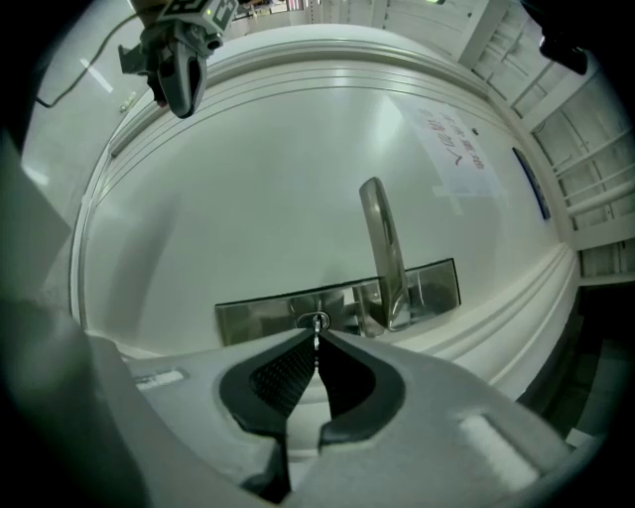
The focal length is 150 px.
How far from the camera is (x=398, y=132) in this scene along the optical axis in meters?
0.210

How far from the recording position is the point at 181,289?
0.575 feet

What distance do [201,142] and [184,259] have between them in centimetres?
24.7

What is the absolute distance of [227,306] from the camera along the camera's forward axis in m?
0.169

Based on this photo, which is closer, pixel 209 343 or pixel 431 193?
pixel 209 343

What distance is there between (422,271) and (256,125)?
36.8cm

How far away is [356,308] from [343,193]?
0.144m

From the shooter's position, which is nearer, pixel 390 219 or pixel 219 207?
pixel 390 219

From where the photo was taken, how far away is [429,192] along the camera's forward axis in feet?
0.619

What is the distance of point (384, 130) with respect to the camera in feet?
0.691

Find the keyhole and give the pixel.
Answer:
(315, 320)

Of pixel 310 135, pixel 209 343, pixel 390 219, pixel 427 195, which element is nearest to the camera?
pixel 390 219

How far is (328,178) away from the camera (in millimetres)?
196

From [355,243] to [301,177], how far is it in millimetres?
120

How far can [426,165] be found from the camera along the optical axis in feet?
0.647

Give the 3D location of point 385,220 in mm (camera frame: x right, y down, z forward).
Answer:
(54, -27, 114)

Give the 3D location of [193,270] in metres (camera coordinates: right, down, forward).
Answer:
(-0.179, 0.024, 0.180)

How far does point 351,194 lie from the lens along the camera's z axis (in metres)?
0.190
